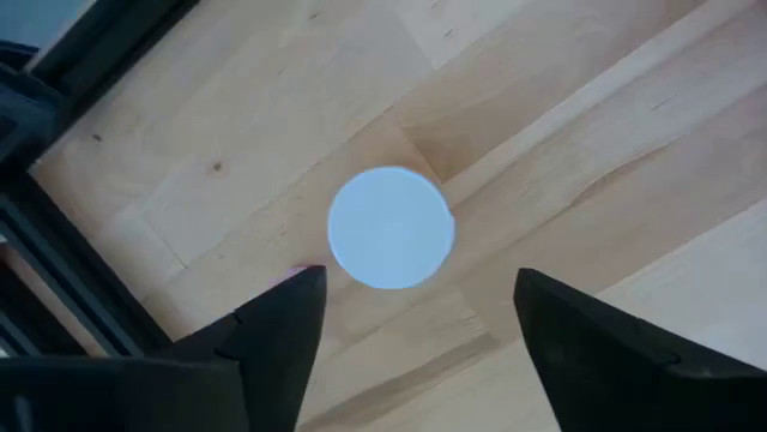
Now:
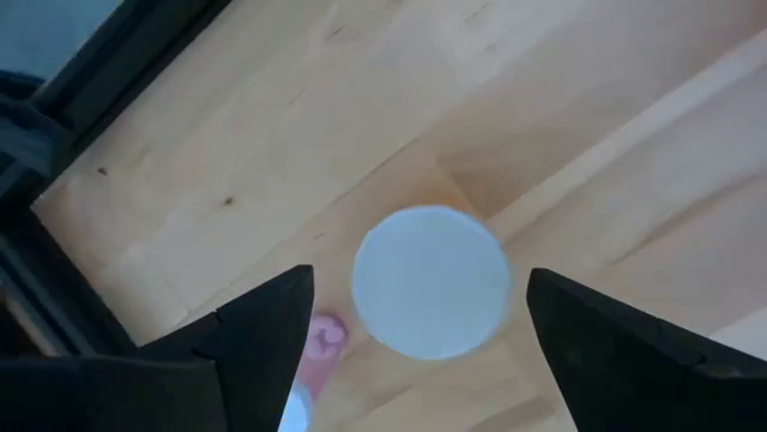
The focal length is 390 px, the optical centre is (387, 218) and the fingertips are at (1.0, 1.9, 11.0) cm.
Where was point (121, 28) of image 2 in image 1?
[116, 3]
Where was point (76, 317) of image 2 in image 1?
[77, 270]
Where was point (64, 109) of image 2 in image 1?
[62, 78]
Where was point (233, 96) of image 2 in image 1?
[219, 72]
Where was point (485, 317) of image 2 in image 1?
[433, 258]
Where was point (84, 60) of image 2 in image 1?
[82, 30]
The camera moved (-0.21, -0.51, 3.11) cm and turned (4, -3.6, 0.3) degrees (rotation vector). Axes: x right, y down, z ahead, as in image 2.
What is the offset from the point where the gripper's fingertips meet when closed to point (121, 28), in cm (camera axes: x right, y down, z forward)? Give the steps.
In image 1: (116, 3)
Lens distortion: small
Without the rotation = (116, 3) rotated by (-4, 3.6, -0.3) degrees = (158, 46)
Shift in x = 158 - 121 = 37 px
Pixels from centre = 158 - 387 = -229 px
Depth = (focal length * move right - pixels from centre * move ahead) / shift = (390 * (-0.21) - (-229) * 3.11) / 37 = (-81.9 - (-712.19)) / 37 = 630.29 / 37 = 17.0 cm
Right of the camera ~ -11.8 cm
Down from the camera ~ -8.4 cm
From the fingertips = (right, down, depth) - fingertips = (-11.8, -8.4, 17.0) - (1.0, 1.9, 11.0) = (-12.8, -10.3, 6.0) cm
Would the fingertips close on that exact spot? no
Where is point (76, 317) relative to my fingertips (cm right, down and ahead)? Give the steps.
In image 1: (77, 270)
Lens distortion: small
Without the rotation = (77, 270) rotated by (-4, 3.6, -0.3) degrees = (112, 296)
Shift in x = 112 - 76 = 36 px
Pixels from centre = 112 - 387 = -275 px
Depth = (focal length * move right - pixels from centre * move ahead) / shift = (390 * (-0.21) - (-275) * 3.11) / 36 = (-81.9 - (-855.25)) / 36 = 773.35 / 36 = 21.5 cm
Right of the camera ~ -17.4 cm
Down from the camera ~ 5.5 cm
From the fingertips = (right, down, depth) - fingertips = (-17.4, 5.5, 21.5) - (1.0, 1.9, 11.0) = (-18.4, 3.6, 10.5) cm
Would the fingertips close on that exact spot? no
